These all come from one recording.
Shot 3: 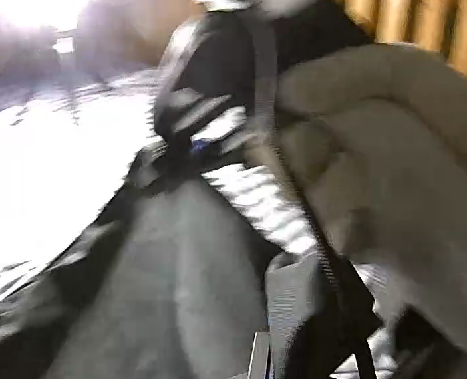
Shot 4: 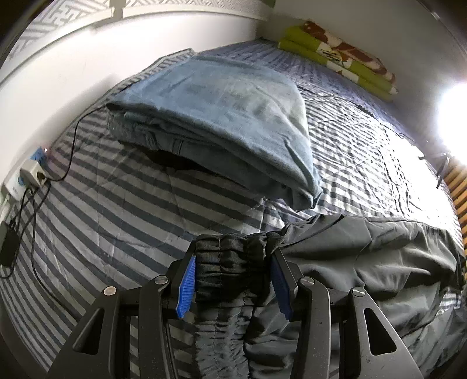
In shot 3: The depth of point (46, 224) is 38.6 cm.
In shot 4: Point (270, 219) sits 20.3 cm from the camera.
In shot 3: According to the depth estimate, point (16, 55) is 118.0 cm from the camera.
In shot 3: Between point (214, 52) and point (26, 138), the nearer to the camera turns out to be point (214, 52).
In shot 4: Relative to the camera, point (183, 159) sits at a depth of 20.2 cm.
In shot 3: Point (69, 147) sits 53.1 cm from the camera.
